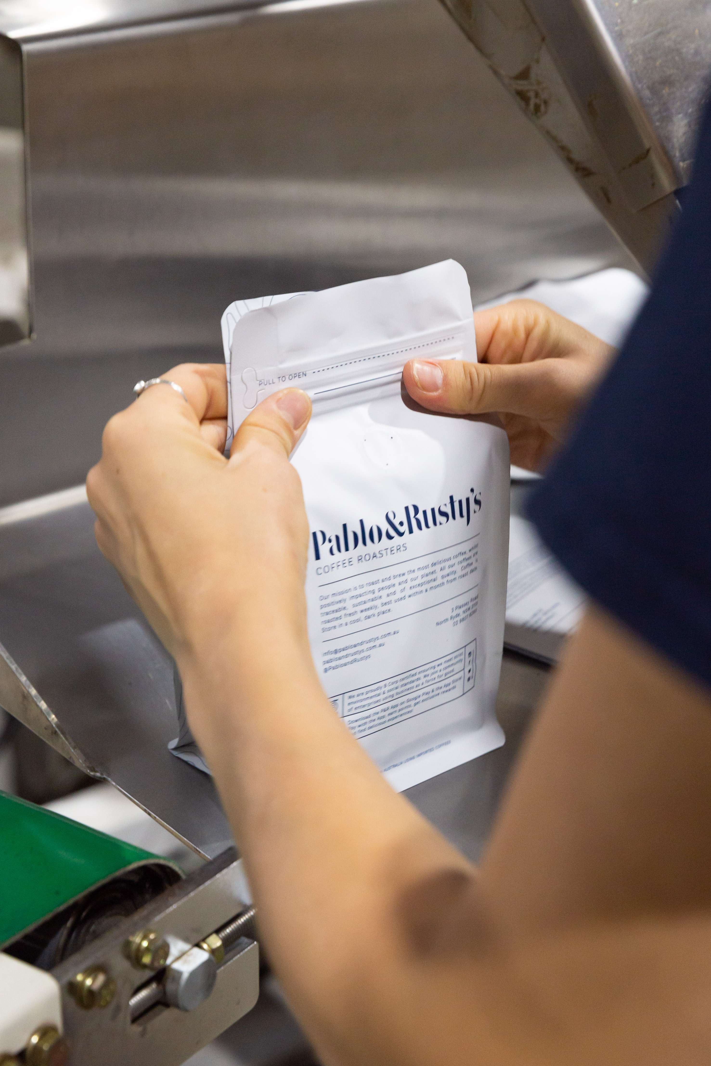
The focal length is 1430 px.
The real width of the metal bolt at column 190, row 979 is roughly 18 mm.
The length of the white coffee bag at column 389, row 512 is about 220 mm.
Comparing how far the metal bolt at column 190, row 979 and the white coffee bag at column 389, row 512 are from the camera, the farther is the white coffee bag.
